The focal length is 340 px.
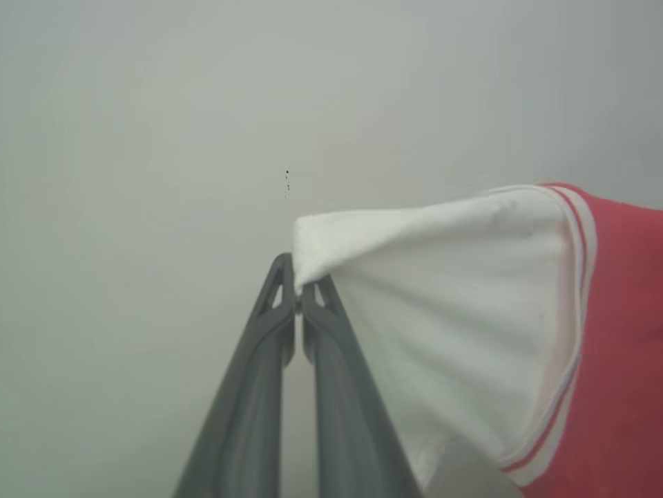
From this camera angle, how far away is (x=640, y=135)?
0.775 meters

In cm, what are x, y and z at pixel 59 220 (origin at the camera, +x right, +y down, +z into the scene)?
(-41.9, -4.4, 48.5)

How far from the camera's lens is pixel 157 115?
1.678 ft

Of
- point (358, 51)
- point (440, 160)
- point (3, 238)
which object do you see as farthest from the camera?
point (440, 160)

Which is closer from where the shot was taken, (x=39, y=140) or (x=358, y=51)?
(x=39, y=140)

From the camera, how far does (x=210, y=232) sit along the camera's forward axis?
1.833 ft

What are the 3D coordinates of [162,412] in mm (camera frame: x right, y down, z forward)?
(-290, 282, 564)

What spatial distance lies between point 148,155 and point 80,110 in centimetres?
11.8

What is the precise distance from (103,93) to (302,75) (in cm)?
32.2

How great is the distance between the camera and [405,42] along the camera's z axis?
0.625 m

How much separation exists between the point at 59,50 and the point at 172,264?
36.6 cm

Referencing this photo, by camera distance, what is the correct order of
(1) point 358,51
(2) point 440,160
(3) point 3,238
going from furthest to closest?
(2) point 440,160 > (1) point 358,51 > (3) point 3,238

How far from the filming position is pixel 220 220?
1.842 ft

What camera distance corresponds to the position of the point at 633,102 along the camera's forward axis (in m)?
0.750

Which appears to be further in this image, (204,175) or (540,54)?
(540,54)

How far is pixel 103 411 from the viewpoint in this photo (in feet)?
1.751

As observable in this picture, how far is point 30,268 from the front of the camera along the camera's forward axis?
1.571ft

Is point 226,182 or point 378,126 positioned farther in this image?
point 378,126

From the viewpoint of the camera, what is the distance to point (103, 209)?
0.503 m

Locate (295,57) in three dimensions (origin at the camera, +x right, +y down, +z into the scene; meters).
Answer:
(-0.061, -0.331, 0.567)

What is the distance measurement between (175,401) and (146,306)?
0.576ft

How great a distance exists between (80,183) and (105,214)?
2.33 inches

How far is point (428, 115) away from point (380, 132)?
108mm
